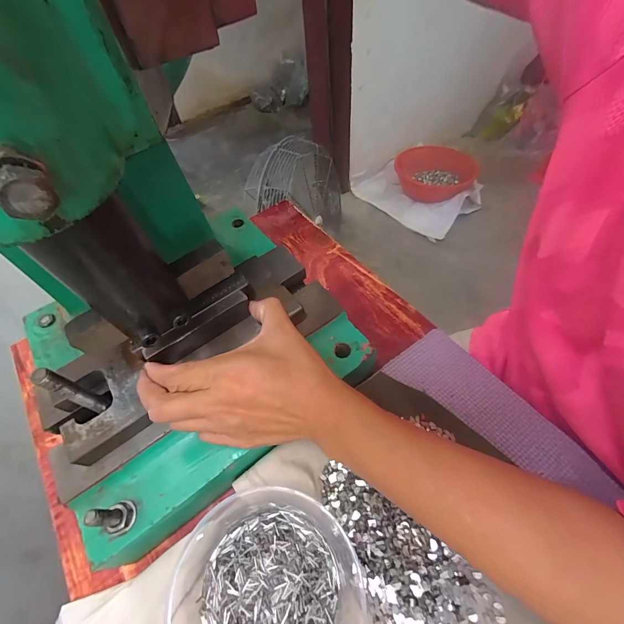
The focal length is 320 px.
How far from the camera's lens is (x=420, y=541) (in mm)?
231

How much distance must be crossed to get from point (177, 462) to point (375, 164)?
1.76 metres

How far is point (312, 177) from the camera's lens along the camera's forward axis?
1.19 m

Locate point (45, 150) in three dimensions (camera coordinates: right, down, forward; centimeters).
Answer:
(-8.6, -5.2, 10.3)

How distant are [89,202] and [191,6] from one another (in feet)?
0.30

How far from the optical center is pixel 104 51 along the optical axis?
11.4cm

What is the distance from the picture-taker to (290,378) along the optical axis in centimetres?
20.8

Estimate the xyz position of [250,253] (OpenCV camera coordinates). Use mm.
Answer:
(-69, -67, 360)

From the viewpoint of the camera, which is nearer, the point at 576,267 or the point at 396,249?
the point at 576,267

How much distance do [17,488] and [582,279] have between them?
2.352 ft

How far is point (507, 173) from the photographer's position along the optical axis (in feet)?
6.04

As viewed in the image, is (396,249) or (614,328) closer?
(614,328)

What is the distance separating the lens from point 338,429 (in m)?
0.20

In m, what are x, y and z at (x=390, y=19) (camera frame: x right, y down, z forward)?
(0.298, -1.106, 1.196)

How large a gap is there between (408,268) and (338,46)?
85.7 cm

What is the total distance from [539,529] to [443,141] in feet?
7.00

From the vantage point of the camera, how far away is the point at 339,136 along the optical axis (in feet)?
4.75

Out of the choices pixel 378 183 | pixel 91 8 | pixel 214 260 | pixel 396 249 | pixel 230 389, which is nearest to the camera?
pixel 91 8

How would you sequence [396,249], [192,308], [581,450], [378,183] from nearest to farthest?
[192,308], [581,450], [396,249], [378,183]

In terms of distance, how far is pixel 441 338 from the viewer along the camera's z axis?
1.103ft

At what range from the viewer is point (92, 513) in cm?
19.7

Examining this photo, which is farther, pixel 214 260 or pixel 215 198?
pixel 215 198

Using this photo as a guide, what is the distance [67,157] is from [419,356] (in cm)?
30.8
